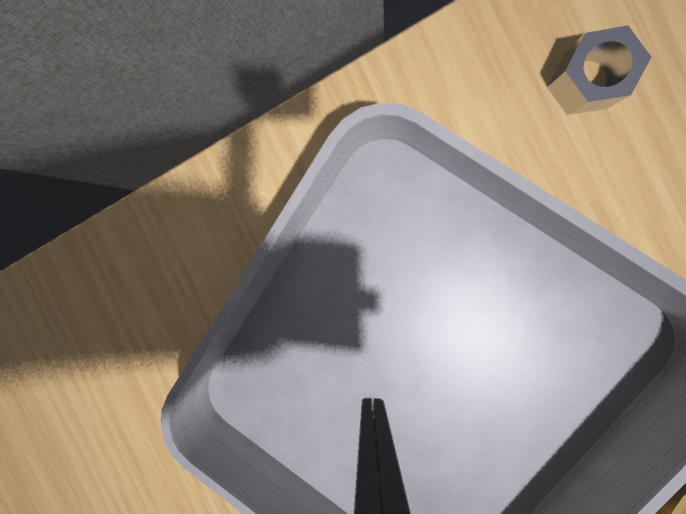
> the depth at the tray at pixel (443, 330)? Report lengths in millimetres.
~181mm.
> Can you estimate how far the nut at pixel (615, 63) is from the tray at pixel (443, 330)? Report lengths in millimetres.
~162mm.
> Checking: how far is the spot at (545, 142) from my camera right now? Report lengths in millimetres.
~168mm.
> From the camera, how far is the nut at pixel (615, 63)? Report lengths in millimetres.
~154mm.
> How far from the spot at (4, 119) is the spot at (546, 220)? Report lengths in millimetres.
~751mm.
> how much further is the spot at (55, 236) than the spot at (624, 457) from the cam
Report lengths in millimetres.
~1068mm.
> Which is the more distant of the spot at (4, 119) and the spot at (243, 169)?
The spot at (4, 119).
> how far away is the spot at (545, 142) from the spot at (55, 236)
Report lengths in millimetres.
~1643mm.
